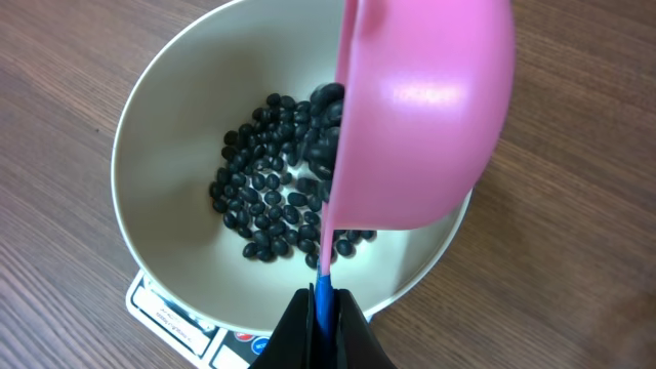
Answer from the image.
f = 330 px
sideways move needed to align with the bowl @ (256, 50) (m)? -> 0.042 metres to the left
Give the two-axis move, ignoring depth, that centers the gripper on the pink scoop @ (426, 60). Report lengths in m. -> 0.021 metres to the right, 0.066 metres up
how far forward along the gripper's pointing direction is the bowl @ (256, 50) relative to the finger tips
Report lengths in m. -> 0.143 metres
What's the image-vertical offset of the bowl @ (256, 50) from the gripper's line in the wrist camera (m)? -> 0.061 metres up
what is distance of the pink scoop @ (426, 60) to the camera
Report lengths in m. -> 0.068 metres
